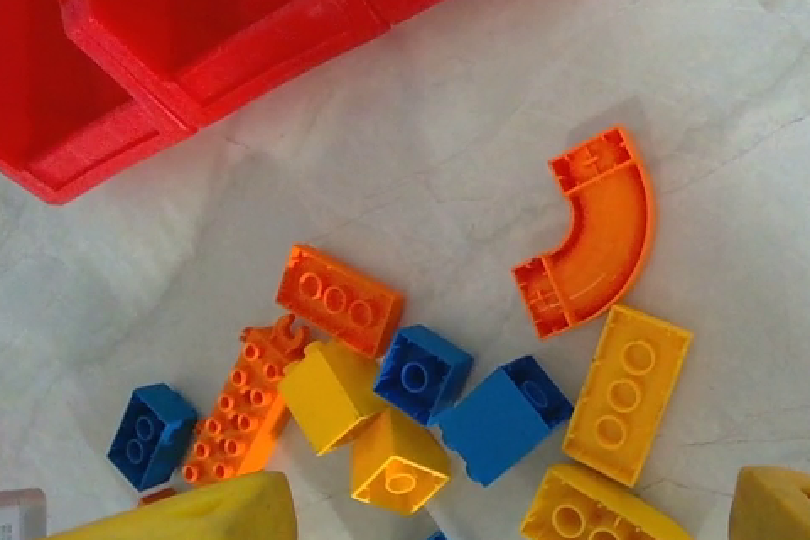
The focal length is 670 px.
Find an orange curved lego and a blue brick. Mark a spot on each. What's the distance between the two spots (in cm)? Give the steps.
Orange curved lego: pixel (569, 284), depth: about 26.5 cm
Blue brick: pixel (510, 414), depth: about 25.6 cm
Offset in the image plane: about 5.5 cm
Depth offset = 26.5 - 25.6 = 0.9 cm
Total distance = sqrt(offset in the image plane^2 + depth offset^2) = sqrt(5.5^2 + 0.9^2) = 5.6 cm
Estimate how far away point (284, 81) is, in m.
0.308
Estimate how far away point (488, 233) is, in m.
0.293
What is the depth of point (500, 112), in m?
0.289
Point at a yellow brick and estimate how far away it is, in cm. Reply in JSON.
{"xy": [584, 517], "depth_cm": 25.4}
